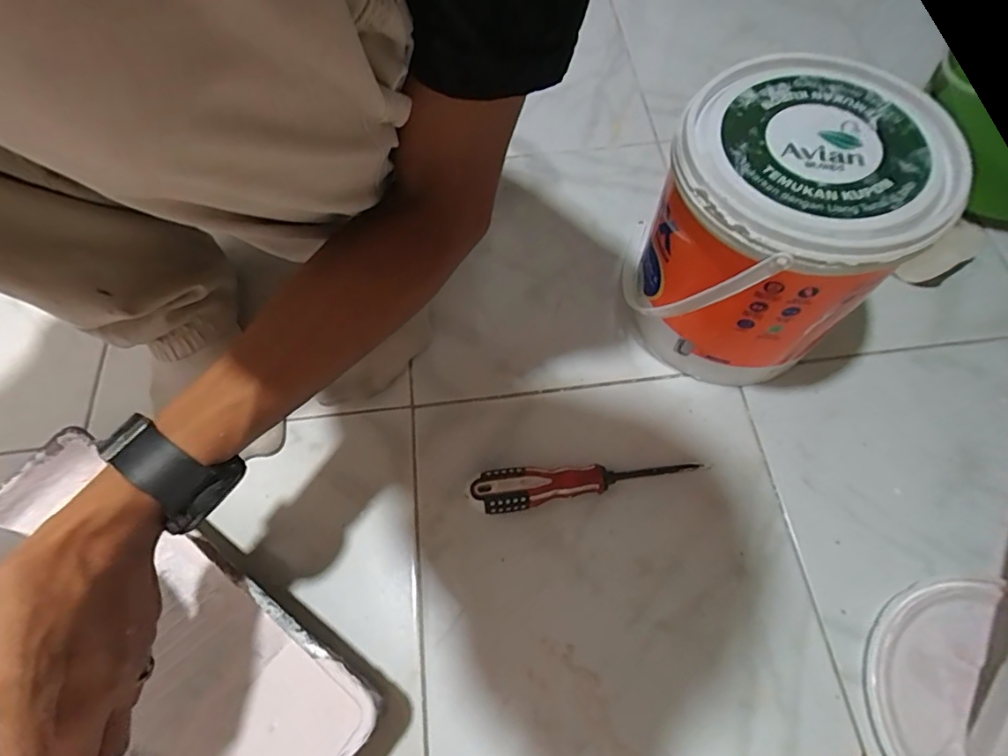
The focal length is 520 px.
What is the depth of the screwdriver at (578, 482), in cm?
41.8
